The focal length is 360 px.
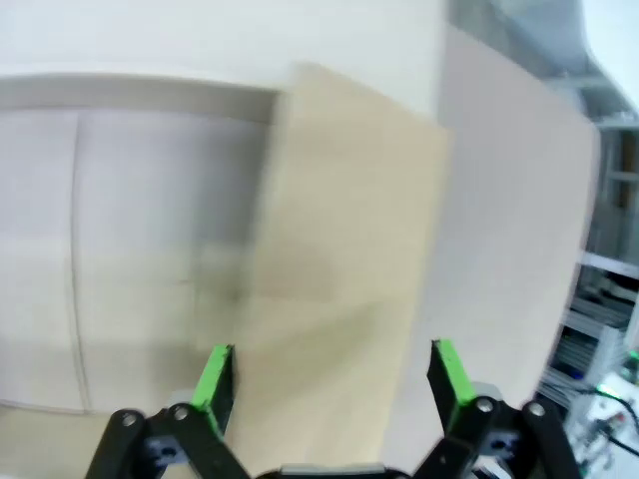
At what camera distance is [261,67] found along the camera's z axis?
158 millimetres

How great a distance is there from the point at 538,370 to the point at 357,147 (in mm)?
530

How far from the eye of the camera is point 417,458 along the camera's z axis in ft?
1.352

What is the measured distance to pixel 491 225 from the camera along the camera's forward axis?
369mm

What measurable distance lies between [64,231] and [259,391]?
0.626 feet

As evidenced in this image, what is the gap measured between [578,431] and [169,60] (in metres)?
1.588

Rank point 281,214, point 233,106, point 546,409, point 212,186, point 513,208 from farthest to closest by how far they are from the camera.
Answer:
point 513,208 → point 212,186 → point 233,106 → point 281,214 → point 546,409

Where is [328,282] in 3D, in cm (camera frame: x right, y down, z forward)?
(0.4, 1.5, 15.9)

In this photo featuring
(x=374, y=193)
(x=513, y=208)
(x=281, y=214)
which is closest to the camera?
(x=281, y=214)

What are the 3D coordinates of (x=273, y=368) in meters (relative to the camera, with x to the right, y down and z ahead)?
(-0.020, 0.052, 0.149)

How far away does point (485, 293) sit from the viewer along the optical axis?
1.273 ft

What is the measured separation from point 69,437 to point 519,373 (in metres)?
0.560

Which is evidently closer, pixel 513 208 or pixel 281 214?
pixel 281 214

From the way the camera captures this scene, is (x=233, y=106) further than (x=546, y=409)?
Yes

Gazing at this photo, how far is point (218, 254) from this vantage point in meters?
0.266

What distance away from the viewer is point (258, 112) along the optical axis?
8.65 inches

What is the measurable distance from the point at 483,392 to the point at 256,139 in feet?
0.735

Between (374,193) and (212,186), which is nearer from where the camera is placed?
(374,193)

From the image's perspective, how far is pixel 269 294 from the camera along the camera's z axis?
14.1cm

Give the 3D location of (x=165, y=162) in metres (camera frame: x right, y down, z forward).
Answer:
(-0.111, -0.062, 0.238)

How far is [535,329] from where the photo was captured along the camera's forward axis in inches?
17.72

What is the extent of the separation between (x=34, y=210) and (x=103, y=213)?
0.191 ft

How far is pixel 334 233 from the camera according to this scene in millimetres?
155
